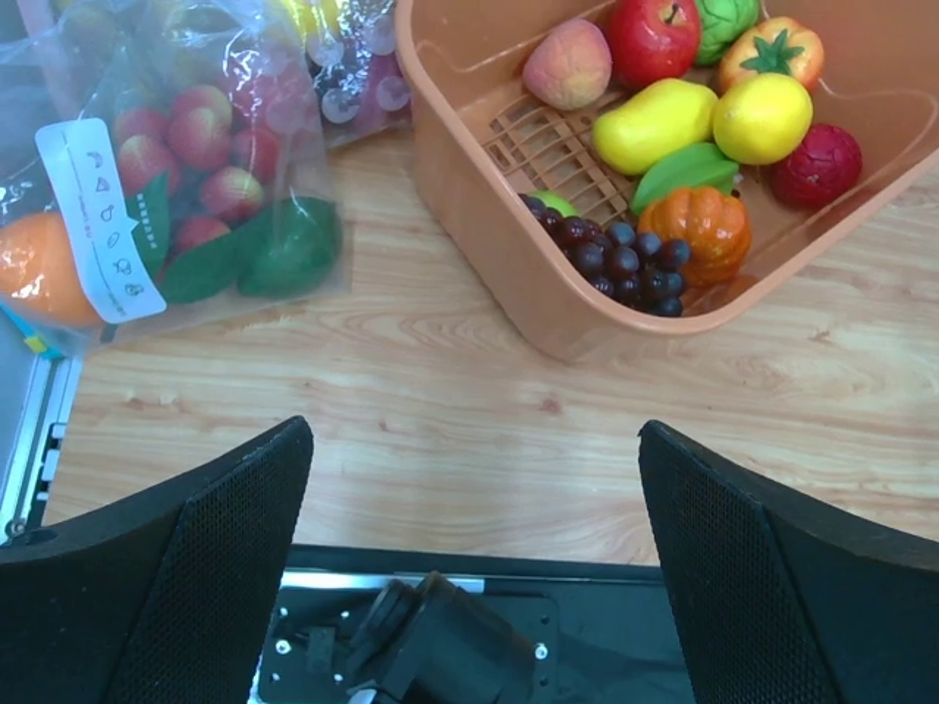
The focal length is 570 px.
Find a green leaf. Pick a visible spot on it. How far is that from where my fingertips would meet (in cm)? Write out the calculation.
Where the fingertips would meet: pixel (475, 435), depth ≈ 14.9 cm
Green leaf: pixel (148, 206), depth ≈ 33.6 cm
Ahead = object depth - fingertip depth = 33.6 - 14.9 = 18.7 cm
Right of the fingertips ≈ -19.5 cm
Down from the fingertips ≈ -11.0 cm
Total distance = √(ahead² + right² + down²) = √(18.7² + (-19.5)² + (-11.0)²) = 29.2 cm
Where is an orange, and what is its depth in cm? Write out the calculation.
Position in the image: (37, 264)
Edges: (17, 220), (56, 322)
Apparent span = √((56 - 17)² + (322 - 220)²) = 109 px
True span ≈ 6.5 cm
Distance = focal length · true span / apparent span = 570 · 6.5 / 109 = 34.0 cm
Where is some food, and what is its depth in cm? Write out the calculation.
Position in the image: (565, 74)
Edges: (543, 39), (599, 95)
Apparent span = √((599 - 543)² + (95 - 39)²) = 79 px
True span ≈ 6.1 cm
Distance = focal length · true span / apparent span = 570 · 6.1 / 79 = 44.0 cm
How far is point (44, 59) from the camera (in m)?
0.32
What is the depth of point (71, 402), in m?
0.40
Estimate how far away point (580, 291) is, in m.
0.29
